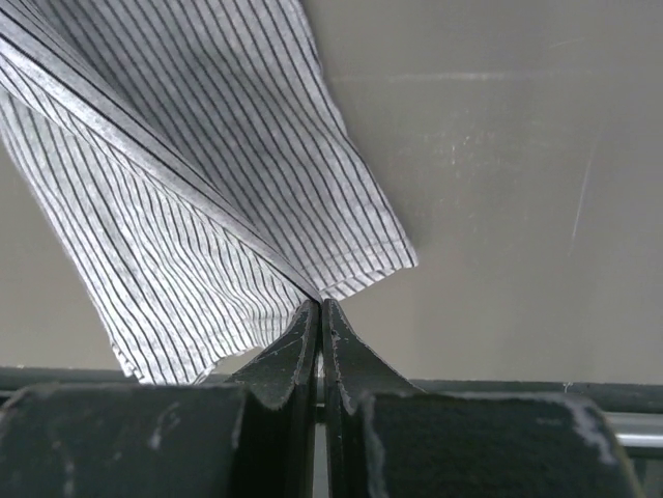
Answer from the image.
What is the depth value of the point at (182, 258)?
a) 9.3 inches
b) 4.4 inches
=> a) 9.3 inches
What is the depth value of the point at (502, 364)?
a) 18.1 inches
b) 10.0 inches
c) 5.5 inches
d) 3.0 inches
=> b) 10.0 inches
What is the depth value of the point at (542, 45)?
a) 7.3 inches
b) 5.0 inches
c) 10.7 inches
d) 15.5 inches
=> a) 7.3 inches
